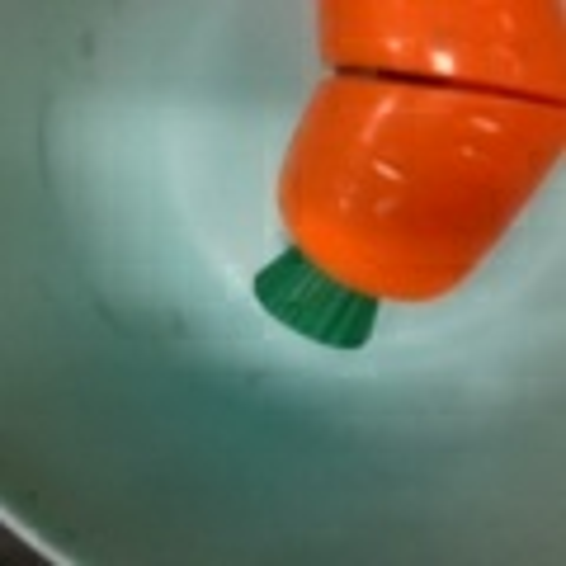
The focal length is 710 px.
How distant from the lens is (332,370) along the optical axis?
13.6 centimetres

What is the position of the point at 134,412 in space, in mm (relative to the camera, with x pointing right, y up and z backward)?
(-29, -18, -121)

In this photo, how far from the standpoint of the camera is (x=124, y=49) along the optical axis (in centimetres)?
12.0

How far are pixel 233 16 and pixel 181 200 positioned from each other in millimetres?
33

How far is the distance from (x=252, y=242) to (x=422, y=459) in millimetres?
50

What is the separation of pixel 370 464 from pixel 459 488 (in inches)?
0.62

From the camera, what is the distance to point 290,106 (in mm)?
125

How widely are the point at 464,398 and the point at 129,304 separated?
0.06m

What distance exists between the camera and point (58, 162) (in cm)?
11.9

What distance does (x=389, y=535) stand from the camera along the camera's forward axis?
118mm

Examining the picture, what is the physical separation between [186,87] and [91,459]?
6.5 centimetres

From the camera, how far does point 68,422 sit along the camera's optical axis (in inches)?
4.43

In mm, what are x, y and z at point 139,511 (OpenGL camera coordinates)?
(-25, -31, -110)

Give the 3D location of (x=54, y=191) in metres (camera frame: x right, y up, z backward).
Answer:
(-0.042, 0.019, -0.120)

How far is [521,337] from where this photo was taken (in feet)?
0.43

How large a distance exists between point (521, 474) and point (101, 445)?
0.228 ft

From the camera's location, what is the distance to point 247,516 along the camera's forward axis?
11.6 cm

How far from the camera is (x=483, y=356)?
13.2cm
